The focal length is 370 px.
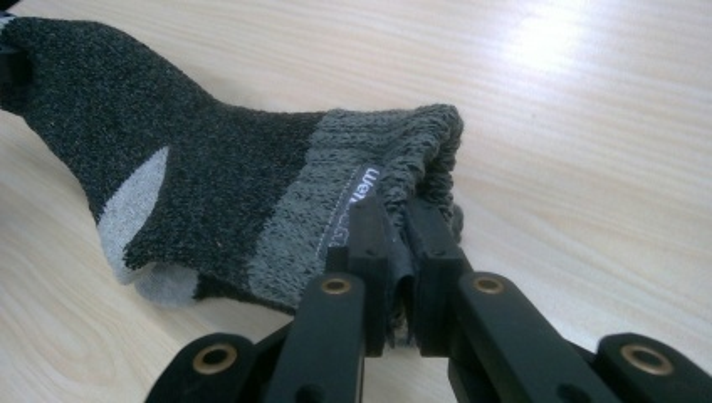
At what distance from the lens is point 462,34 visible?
26.2 cm

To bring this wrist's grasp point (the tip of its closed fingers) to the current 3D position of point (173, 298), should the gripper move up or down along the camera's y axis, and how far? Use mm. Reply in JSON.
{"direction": "down", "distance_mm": 46}

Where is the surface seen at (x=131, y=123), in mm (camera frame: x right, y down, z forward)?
(-117, -41, 189)

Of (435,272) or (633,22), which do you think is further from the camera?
(633,22)

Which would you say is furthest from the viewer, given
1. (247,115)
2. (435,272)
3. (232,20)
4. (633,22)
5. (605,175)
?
(232,20)

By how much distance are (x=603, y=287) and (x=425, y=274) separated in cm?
14.6

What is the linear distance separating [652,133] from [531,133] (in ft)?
0.206

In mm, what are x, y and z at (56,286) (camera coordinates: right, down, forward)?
(-189, 54, 229)

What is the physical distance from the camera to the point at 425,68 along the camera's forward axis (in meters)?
0.256

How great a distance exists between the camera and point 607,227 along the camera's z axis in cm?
18.7

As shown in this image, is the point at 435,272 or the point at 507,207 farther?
the point at 507,207

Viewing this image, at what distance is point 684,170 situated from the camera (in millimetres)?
190

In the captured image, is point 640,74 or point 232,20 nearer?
point 640,74

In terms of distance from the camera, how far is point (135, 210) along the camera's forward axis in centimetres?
17.5

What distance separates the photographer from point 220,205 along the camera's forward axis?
15.5 centimetres

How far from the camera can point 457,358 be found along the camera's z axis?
74 millimetres

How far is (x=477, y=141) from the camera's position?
8.80 inches

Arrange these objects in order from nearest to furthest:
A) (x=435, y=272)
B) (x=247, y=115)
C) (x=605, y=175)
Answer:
(x=435, y=272)
(x=247, y=115)
(x=605, y=175)

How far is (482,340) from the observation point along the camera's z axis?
59 mm

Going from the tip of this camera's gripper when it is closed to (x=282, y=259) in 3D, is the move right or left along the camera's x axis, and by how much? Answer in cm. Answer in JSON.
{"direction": "left", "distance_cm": 3.4}

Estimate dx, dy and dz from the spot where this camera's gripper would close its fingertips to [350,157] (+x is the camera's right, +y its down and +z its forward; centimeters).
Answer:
(-1.1, -2.3, 2.1)

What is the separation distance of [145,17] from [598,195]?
411 mm

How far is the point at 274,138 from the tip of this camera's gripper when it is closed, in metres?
0.075

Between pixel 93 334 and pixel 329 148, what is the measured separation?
186 millimetres

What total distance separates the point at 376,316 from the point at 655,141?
0.692 feet

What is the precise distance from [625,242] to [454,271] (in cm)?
15.7

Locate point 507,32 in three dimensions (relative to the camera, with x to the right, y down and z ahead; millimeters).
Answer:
(107, -118, 254)
